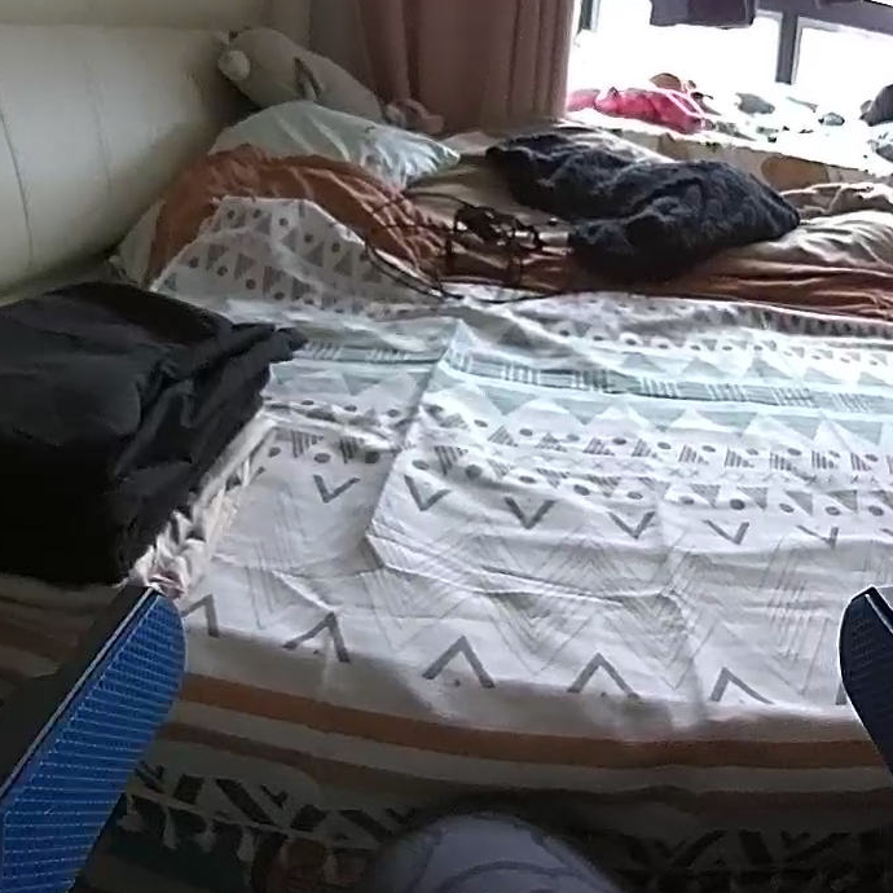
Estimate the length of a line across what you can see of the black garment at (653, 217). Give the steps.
Actual size ≈ 50.9 cm
Edge pixels: (510, 192), (772, 239)
Size in the image = √((772 − 510)² + (239 − 192)²) = 266 px
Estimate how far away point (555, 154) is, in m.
1.575
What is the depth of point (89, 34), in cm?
110.4
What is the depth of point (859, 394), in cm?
93.8
